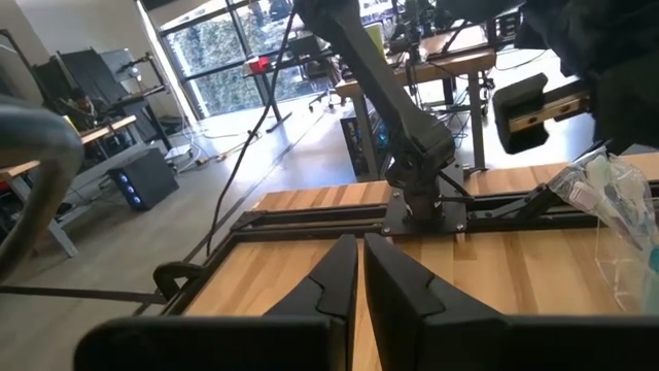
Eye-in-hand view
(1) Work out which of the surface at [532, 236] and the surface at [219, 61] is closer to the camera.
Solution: Of the surface at [532, 236] and the surface at [219, 61], nearest the camera position is the surface at [532, 236].
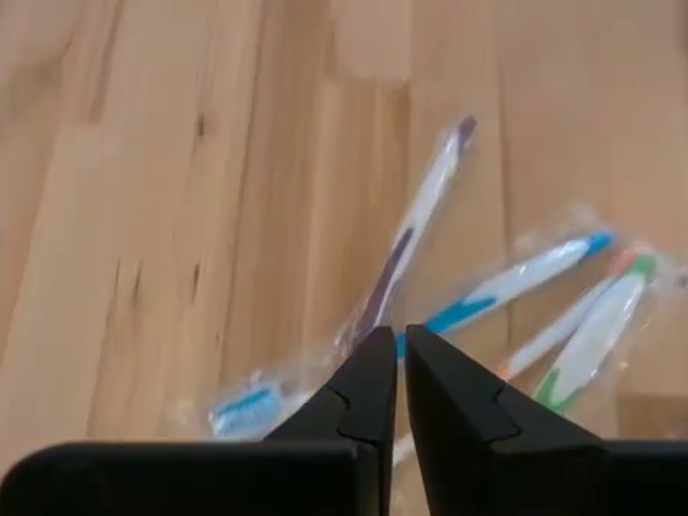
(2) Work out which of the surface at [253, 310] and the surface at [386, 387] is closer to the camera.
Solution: Of the surface at [253, 310] and the surface at [386, 387], nearest the camera position is the surface at [386, 387].
